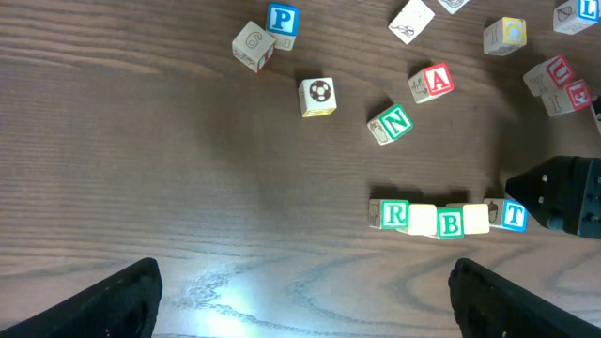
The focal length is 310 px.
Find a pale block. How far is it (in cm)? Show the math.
Pixel: (315, 89)
Endpoints: (300, 99), (334, 95)
Size in the image = sqrt((334 - 300)**2 + (99 - 95)**2) = 34 px
True size ~ 3.4 cm
Depth = focal length * true size / size in the image = 310 * 3.4 / 34 = 31.0 cm
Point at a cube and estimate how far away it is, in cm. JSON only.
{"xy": [505, 37], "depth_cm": 33.6}
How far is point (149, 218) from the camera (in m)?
0.291
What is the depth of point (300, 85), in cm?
30.4
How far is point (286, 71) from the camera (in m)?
0.323
